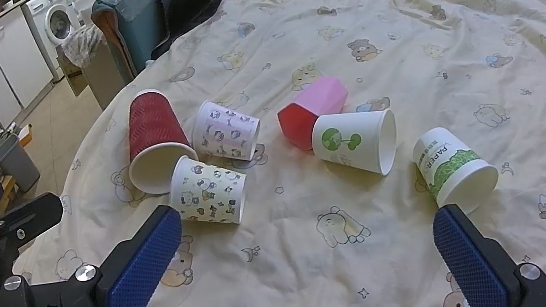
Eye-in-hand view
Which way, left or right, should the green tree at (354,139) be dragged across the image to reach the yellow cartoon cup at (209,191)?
left

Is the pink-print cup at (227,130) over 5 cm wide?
yes

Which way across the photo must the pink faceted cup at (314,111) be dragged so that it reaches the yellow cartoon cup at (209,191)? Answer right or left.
left

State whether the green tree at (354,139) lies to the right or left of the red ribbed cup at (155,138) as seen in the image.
right

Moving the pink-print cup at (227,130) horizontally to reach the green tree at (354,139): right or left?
right

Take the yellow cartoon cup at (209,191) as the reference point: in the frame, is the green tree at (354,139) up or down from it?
up

